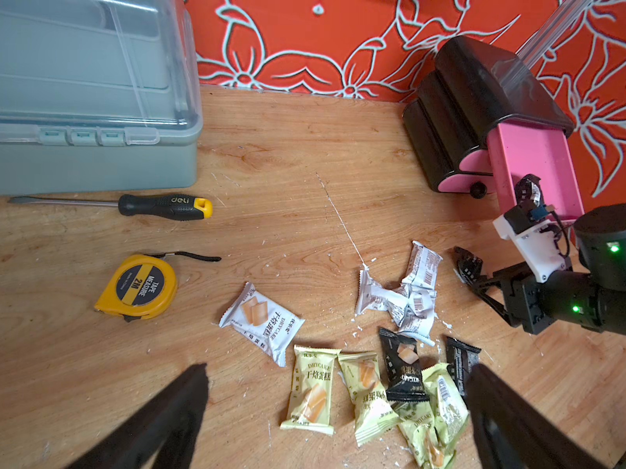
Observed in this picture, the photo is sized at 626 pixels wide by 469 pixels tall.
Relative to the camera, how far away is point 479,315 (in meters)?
0.401

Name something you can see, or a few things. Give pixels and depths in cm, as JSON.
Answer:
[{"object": "screwdriver", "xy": [157, 205], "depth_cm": 33.0}, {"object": "lone white packet", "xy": [261, 321], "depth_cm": 30.3}, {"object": "yellow tape measure", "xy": [137, 287], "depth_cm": 28.5}]

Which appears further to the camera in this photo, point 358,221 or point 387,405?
point 358,221

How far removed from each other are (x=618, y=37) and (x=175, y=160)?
860 millimetres

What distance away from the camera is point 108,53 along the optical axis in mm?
219

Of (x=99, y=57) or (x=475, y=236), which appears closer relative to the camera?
(x=99, y=57)

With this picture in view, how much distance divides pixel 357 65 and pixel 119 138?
466 mm

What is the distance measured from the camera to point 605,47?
1.639 feet

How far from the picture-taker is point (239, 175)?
403mm

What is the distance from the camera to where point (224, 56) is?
46.2 centimetres

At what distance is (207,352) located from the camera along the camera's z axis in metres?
0.290

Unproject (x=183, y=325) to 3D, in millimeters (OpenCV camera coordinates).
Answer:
(-136, 90, 296)

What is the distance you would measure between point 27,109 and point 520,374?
2.069 ft

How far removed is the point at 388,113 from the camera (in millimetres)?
590

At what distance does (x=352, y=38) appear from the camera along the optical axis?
49.1 cm

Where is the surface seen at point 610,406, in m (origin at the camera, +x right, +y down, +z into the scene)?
(0.470, 0.254, 0.383)

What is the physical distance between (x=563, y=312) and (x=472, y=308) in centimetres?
12.6

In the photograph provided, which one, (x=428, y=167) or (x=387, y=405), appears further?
(x=428, y=167)
